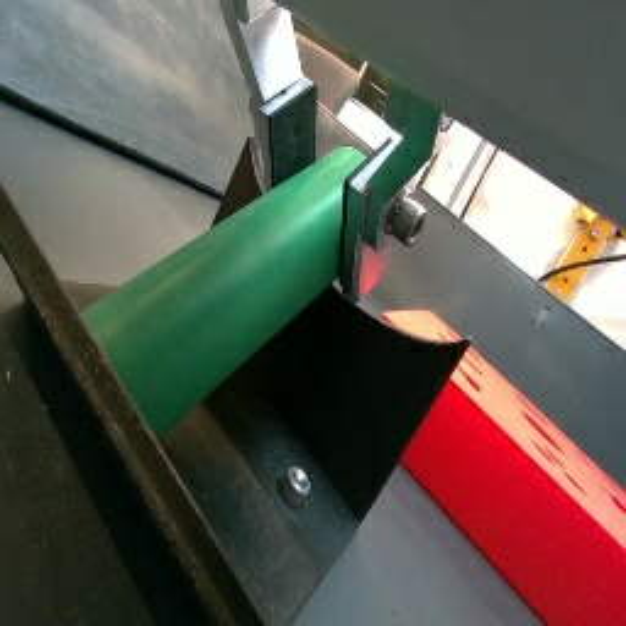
What distance is the point at x=514, y=441 from the camera at in m? Use a full sentence. -> The point at x=514, y=441 sits 0.205 metres from the camera.
Of the point at x=375, y=30 and the point at x=40, y=84, which has the smaller depth? Use a full sentence. -> In the comparison between the point at x=375, y=30 and the point at x=40, y=84, the closer to the camera is the point at x=375, y=30.
What's the depth of the point at x=235, y=504 in this frame in m? Use a full sentence. -> The range from the camera to the point at x=235, y=504 is 0.117 metres.
Depth reading at the point at x=504, y=468 in m? Use a full sentence. -> The depth of the point at x=504, y=468 is 0.207 metres.
